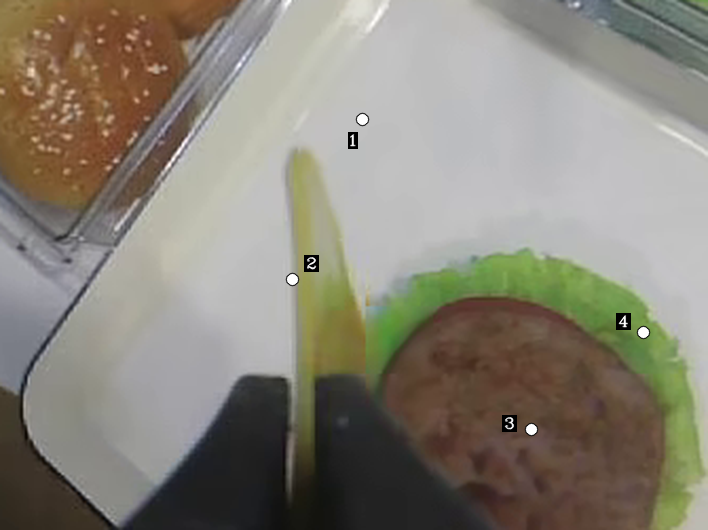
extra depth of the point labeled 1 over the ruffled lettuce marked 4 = 6.7 centimeters
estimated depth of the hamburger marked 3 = 32.5 centimeters
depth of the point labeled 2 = 40.1 centimeters
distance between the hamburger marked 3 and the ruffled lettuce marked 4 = 5.0 centimeters
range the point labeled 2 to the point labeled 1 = 6.9 centimeters
